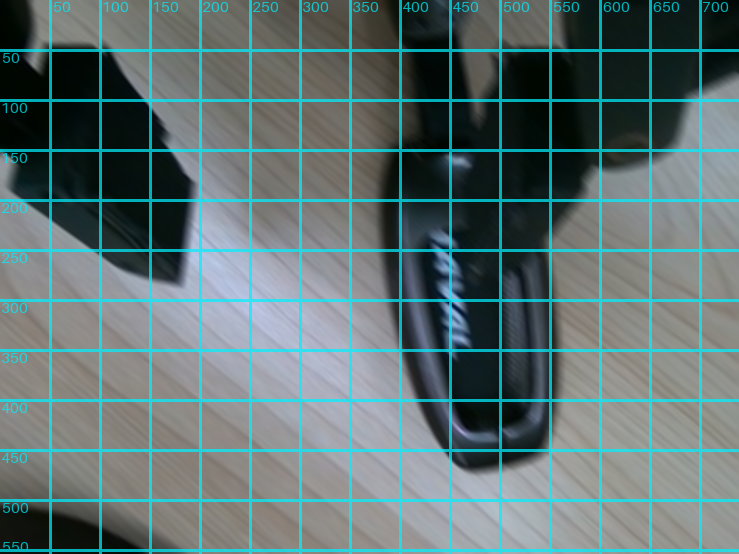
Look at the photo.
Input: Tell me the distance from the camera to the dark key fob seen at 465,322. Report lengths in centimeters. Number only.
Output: 12.9
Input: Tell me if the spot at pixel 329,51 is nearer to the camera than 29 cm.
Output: Yes.
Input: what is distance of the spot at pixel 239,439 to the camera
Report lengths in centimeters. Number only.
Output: 14.4
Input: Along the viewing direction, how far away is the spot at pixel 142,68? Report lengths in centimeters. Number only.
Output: 13.2
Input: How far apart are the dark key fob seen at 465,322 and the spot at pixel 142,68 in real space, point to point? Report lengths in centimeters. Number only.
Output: 10.8
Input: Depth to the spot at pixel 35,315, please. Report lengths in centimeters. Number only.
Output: 13.9
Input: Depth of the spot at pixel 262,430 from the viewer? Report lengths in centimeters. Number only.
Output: 14.4
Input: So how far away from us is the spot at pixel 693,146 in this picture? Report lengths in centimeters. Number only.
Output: 13.8
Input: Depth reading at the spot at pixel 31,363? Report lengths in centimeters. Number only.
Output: 14.0
